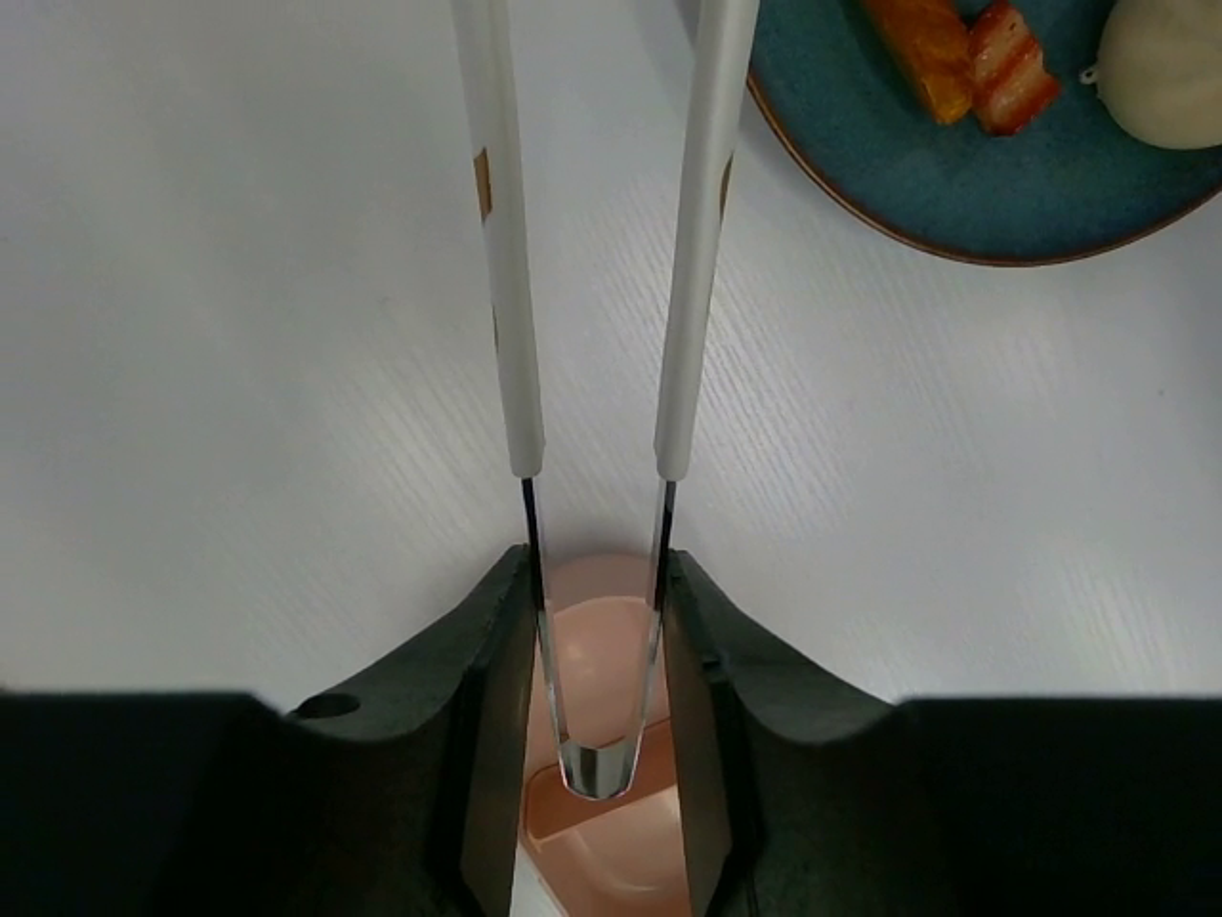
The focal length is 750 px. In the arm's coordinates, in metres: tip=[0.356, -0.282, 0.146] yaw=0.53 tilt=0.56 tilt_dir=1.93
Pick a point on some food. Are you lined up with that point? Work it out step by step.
Food: at (1016, 86)
Going straight down, the gripper lands at: (568, 407)
Error right in the image ≈ 0.135 m
Error up in the image ≈ 0.108 m
Image right, in the arm's axes = (cos(yaw), sin(yaw)) = (cos(0.53), sin(0.53)) = (0.863, 0.506)
Image up, in the arm's axes = (-sin(yaw), cos(yaw)) = (-0.506, 0.863)
Move = error right × image right + error up × image up = 0.135 × (0.863, 0.506) + 0.108 × (-0.506, 0.863) = (0.062, 0.162) m
New position = tip + move = (0.356, -0.282) + (0.062, 0.162) = (0.418, -0.120) m
Distance to move = √(0.062² + 0.162²) = 0.173 m
Lined up (within 0.02 m)? 0.173 ≥ 0.02, so no
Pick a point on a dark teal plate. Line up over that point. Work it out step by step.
Dark teal plate: at (1072, 190)
Going straight down, the gripper lands at: (568, 407)
Error right in the image ≈ 0.167 m
Error up in the image ≈ 0.079 m
Image right, in the arm's axes = (cos(yaw), sin(yaw)) = (cos(0.53), sin(0.53)) = (0.863, 0.506)
Image up, in the arm's axes = (-sin(yaw), cos(yaw)) = (-0.506, 0.863)
Move = error right × image right + error up × image up = 0.167 × (0.863, 0.506) + 0.079 × (-0.506, 0.863) = (0.104, 0.153) m
New position = tip + move = (0.356, -0.282) + (0.104, 0.153) = (0.460, -0.129) m
Distance to move = √(0.104² + 0.153²) = 0.185 m
Already lined up (within 0.02 m)? 0.185 ≥ 0.02, so no
